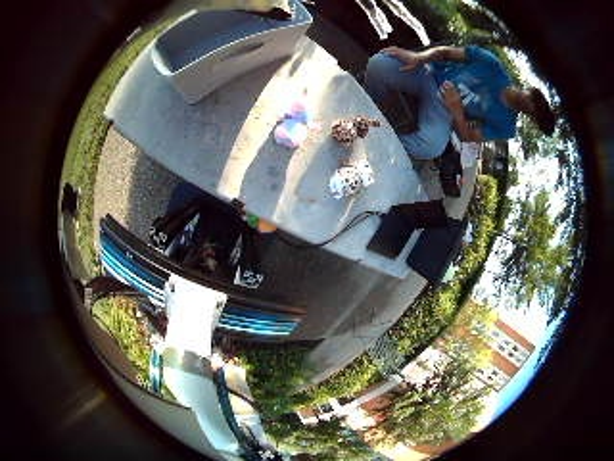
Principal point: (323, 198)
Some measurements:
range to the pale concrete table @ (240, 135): 328 millimetres
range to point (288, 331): 385 millimetres
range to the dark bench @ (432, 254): 789 millimetres
